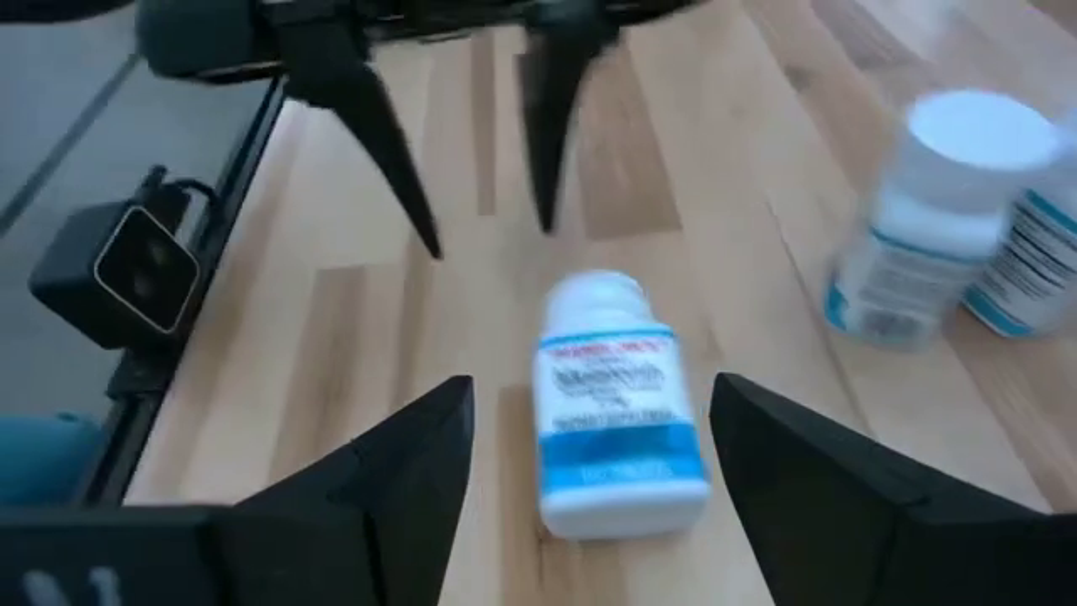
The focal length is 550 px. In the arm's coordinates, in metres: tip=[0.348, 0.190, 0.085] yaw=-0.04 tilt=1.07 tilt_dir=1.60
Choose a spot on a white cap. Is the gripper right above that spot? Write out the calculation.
White cap: pixel (978, 142)
Spot straight below the gripper: (608, 509)
Error right in the image ≈ 0.119 m
Error up in the image ≈ 0.088 m
Image right, in the arm's axes = (cos(yaw), sin(yaw)) = (cos(-0.04), sin(-0.04)) = (0.999, -0.040)
Image up, in the arm's axes = (-sin(yaw), cos(yaw)) = (0.040, 0.999)
Move = error right × image right + error up × image up = 0.119 × (0.999, -0.040) + 0.088 × (0.040, 0.999) = (0.122, 0.083) m
Goal = tip + move = (0.348, 0.190) + (0.122, 0.083) = (0.470, 0.273) m
Length of the move = √(0.122² + 0.083²) = 0.148 m
Lined up (within 0.02 m)? 0.148 ≥ 0.02, so no
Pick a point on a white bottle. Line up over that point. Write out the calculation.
White bottle: pixel (623, 470)
Spot straight below the gripper: (608, 509)
Error right in the image ≈ 0.005 m
Error up in the image ≈ 0.008 m
Image right, in the arm's axes = (cos(yaw), sin(yaw)) = (cos(-0.04), sin(-0.04)) = (0.999, -0.040)
Image up, in the arm's axes = (-sin(yaw), cos(yaw)) = (0.040, 0.999)
Move = error right × image right + error up × image up = 0.005 × (0.999, -0.040) + 0.008 × (0.040, 0.999) = (0.005, 0.008) m
Goal = tip + move = (0.348, 0.190) + (0.005, 0.008) = (0.353, 0.198) m
Length of the move = √(0.005² + 0.008²) = 0.009 m
Lined up before the move (within 0.02 m)? 0.009 < 0.02, so yes
